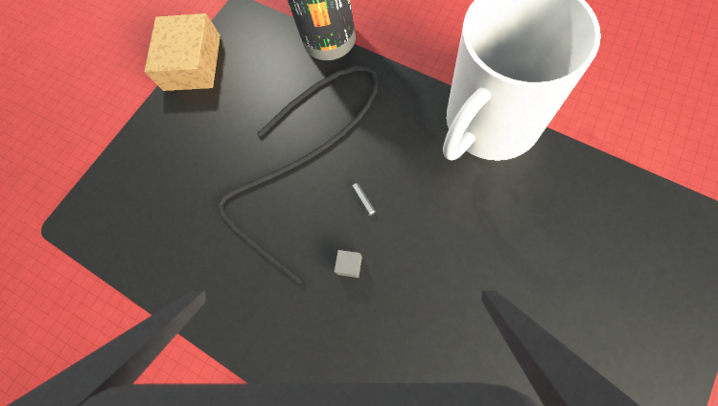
Operator: Determine the distance from the bottle at x=319, y=8 to the mug at x=521, y=50.
Robot: ~6.7 inches.
Operator: What's the depth of the bottle at x=319, y=8 in this frame?
Robot: ~12.9 inches.
Operator: How far does the cube at x=348, y=263 lie from the point of view of this shot?
Robot: ~12.2 inches.
Operator: Pick the nearer of the box at x=183, y=52 and the mug at x=521, y=50.
Robot: The mug.
Operator: What's nearer the camera in this picture, the surface at x=493, y=369 or the surface at x=97, y=145?
Robot: The surface at x=493, y=369.
